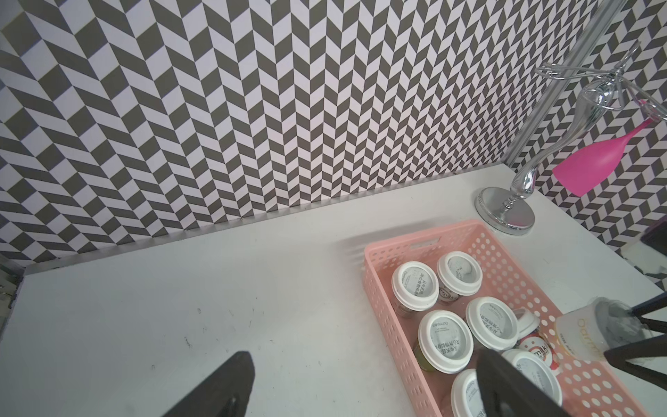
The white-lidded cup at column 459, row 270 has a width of 72 mm.
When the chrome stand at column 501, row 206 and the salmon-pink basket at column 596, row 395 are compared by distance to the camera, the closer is the salmon-pink basket.
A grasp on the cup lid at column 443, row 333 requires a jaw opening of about 73 mm.
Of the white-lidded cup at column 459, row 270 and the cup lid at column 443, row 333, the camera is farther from the white-lidded cup.
